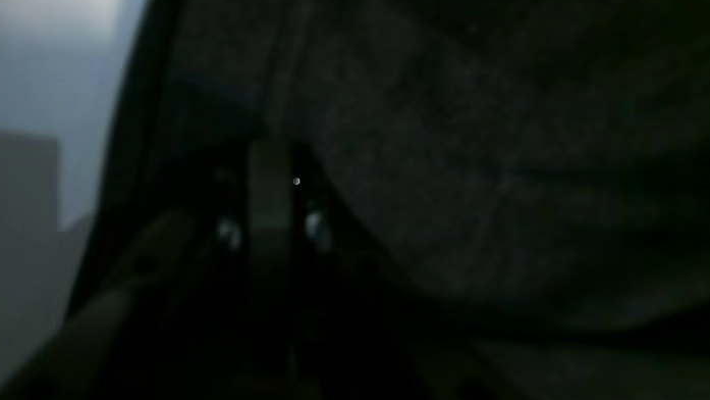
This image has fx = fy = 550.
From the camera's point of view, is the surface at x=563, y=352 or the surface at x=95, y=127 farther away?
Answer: The surface at x=563, y=352
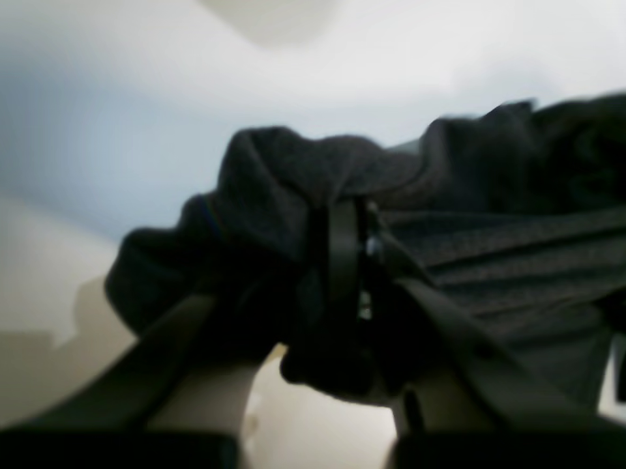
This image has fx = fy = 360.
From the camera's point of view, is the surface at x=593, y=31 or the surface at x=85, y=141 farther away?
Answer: The surface at x=593, y=31
